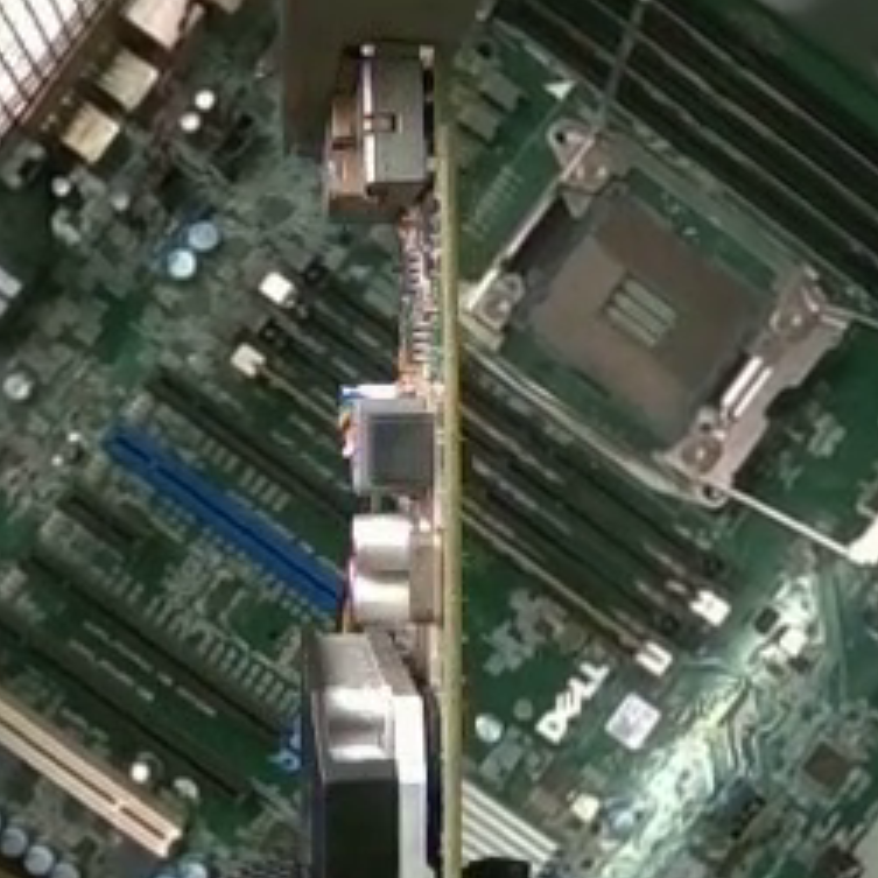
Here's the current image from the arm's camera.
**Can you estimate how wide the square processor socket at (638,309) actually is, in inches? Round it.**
2 in

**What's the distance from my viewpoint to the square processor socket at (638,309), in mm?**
390 mm

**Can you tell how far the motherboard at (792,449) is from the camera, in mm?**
394 mm

